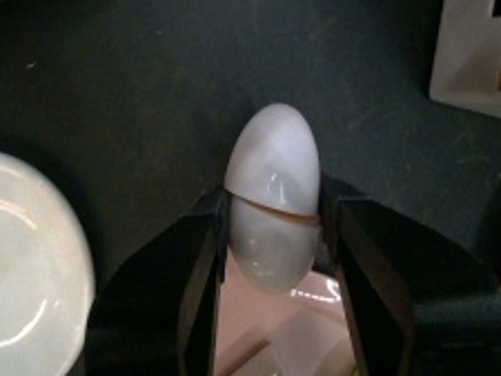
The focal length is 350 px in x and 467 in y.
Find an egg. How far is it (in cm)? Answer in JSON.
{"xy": [272, 174], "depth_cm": 12.8}
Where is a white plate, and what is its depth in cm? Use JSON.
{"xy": [32, 265], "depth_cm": 17.7}
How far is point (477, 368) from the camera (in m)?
0.070
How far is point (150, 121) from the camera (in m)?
0.184
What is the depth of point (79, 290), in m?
0.178
